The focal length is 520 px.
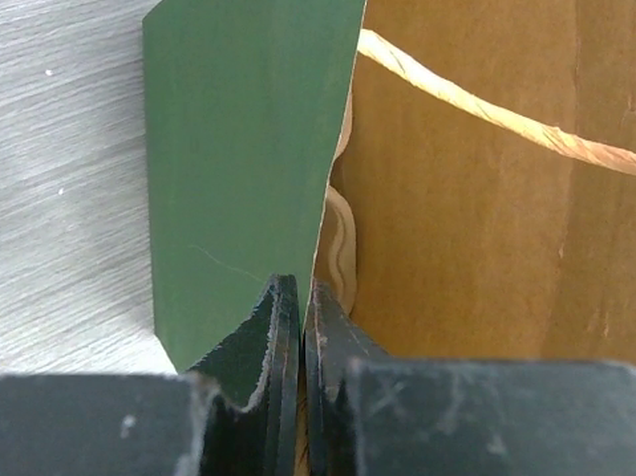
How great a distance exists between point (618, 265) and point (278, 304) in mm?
139

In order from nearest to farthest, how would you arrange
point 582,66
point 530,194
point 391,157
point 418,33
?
point 582,66 < point 530,194 < point 418,33 < point 391,157

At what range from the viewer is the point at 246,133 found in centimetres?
17.5

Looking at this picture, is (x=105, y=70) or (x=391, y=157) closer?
(x=391, y=157)

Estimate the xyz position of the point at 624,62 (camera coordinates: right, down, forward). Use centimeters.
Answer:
(10.9, -6.3, 18.4)

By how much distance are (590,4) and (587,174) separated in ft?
0.208

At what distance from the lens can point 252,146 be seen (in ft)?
0.559

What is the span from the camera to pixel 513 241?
0.752ft

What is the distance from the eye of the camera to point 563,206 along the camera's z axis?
20.6 centimetres

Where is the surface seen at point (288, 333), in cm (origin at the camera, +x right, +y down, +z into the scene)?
(-0.6, 1.9, 10.4)

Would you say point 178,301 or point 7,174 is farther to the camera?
point 7,174

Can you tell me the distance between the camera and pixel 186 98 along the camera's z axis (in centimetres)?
24.2

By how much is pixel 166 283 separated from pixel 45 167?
0.106 metres

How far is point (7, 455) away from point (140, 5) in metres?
0.356

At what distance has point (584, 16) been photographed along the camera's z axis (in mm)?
193

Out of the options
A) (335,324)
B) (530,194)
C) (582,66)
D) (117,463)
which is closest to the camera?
(117,463)

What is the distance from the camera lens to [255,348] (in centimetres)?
9.0

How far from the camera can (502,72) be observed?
22.4 centimetres

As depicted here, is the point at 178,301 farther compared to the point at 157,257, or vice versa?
the point at 157,257

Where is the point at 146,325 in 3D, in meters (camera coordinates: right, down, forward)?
(-0.114, 0.058, 0.346)

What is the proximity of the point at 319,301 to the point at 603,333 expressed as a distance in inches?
5.26

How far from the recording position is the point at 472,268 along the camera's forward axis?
25.3 cm

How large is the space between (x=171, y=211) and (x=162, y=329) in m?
0.086
